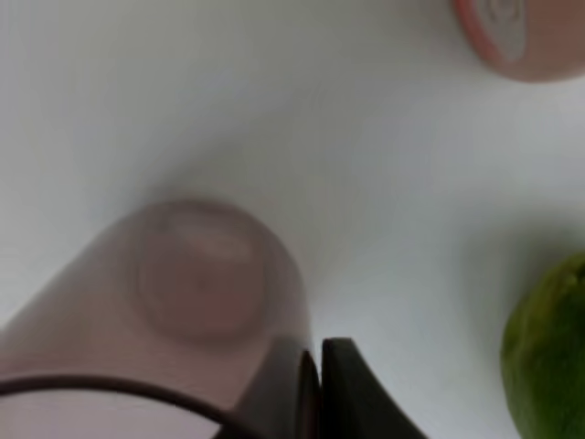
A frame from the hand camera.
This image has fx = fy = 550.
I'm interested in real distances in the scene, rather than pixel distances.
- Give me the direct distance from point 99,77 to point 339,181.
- Roughly 7.3cm
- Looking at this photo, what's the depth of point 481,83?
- Roughly 14.6cm
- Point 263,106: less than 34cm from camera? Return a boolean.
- True
